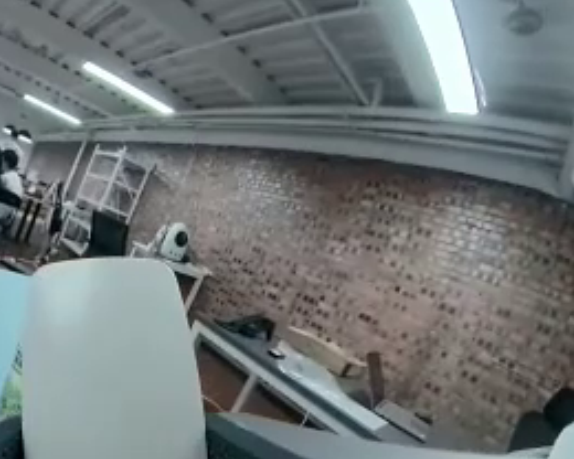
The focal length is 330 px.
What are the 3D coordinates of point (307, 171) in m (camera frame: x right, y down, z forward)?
(0.240, -0.635, 3.886)

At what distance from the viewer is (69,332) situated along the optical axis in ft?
0.25

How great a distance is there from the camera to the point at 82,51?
344.5cm

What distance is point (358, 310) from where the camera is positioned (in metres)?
3.17

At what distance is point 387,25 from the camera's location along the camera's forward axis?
6.878 ft

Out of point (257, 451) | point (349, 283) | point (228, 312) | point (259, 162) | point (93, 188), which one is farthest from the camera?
point (93, 188)

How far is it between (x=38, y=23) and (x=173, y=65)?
1.77 meters

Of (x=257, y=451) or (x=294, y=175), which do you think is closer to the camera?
(x=257, y=451)

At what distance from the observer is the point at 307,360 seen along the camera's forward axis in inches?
65.10

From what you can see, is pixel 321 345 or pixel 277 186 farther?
pixel 277 186

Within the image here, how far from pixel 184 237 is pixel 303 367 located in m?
2.61

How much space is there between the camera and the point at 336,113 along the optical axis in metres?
3.26

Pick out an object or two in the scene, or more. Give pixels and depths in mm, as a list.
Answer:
- handset [111, 396]: 73 mm

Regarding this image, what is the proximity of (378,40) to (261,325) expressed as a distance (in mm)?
2283

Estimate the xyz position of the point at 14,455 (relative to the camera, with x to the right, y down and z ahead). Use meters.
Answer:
(-0.066, 0.064, 0.057)

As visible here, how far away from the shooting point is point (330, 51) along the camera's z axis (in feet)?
8.34

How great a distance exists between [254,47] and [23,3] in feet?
9.10

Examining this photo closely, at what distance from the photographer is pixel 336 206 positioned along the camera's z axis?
360.6 cm
